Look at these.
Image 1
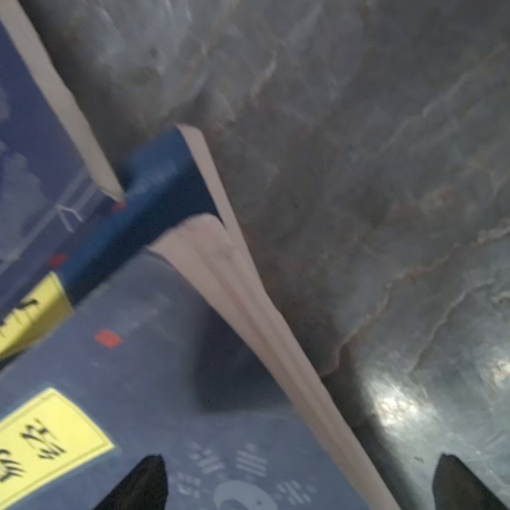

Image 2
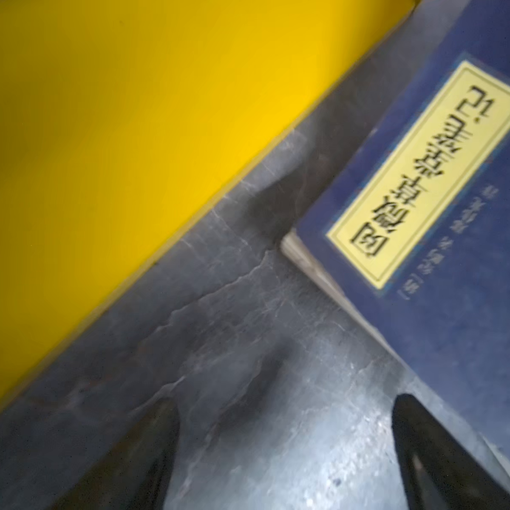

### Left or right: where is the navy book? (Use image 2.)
right

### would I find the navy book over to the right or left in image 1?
left

